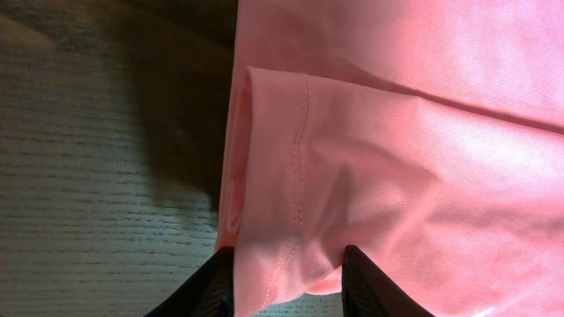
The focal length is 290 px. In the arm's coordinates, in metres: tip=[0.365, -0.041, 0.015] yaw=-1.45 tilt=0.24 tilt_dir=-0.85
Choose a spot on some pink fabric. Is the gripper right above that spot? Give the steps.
Pink fabric: pixel (394, 152)
Where the gripper would land: (276, 244)
Gap right in the picture ≈ 0.050 m
Gap up in the picture ≈ 0.029 m
Picture right, in the arm's axes = (cos(yaw), sin(yaw)) = (cos(-1.45), sin(-1.45)) = (0.121, -0.993)
Picture up, in the arm's axes = (-sin(yaw), cos(yaw)) = (0.993, 0.121)
Move = gap right × picture right + gap up × picture up = 0.050 × (0.121, -0.993) + 0.029 × (0.993, 0.121) = (0.035, -0.046) m
Goal = tip + move = (0.365, -0.041) + (0.035, -0.046) = (0.400, -0.087) m
Distance to move = √(0.035² + (-0.046)²) = 0.058 m
Lined up (within 0.02 m)? 0.058 ≥ 0.02, so no
